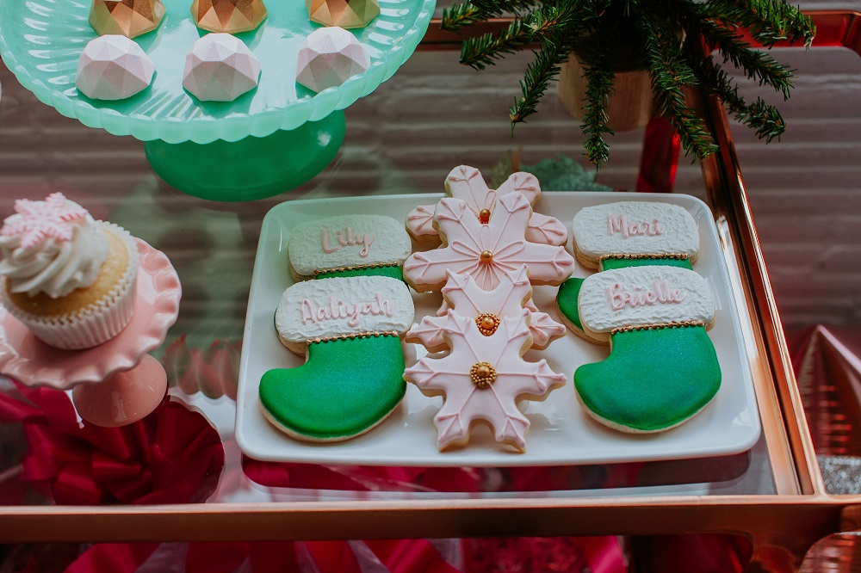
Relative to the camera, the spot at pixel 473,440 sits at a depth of 81 centimeters.
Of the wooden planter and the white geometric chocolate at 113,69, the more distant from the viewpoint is the wooden planter.
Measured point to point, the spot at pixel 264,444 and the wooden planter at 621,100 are 41 centimeters apart.
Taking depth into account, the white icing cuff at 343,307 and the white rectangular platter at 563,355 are 16 centimeters apart.
